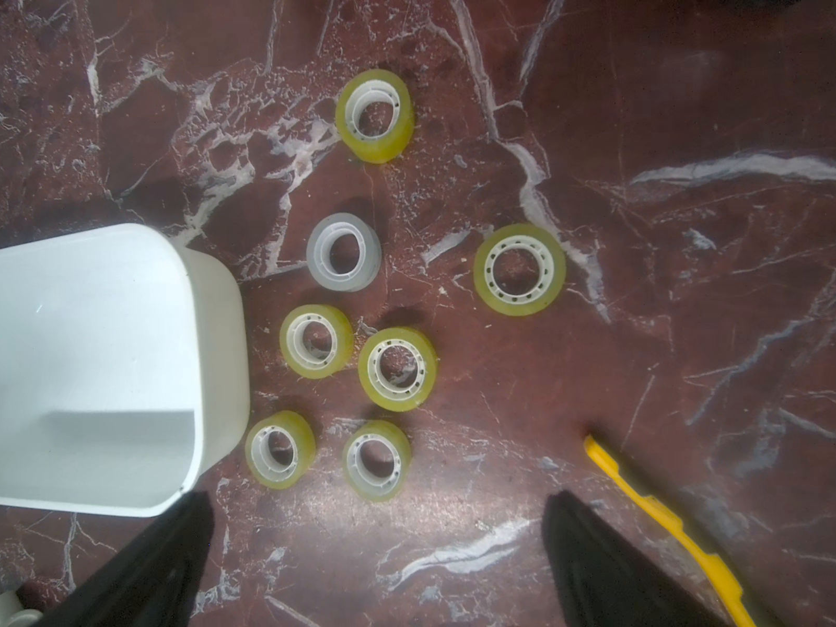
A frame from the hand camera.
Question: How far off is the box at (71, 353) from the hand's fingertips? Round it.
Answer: 0.35 m

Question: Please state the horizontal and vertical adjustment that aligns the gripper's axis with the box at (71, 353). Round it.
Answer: 0.27 m left and 0.08 m down

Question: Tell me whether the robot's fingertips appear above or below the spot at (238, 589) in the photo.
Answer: above

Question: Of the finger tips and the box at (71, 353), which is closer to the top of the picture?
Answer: the box at (71, 353)

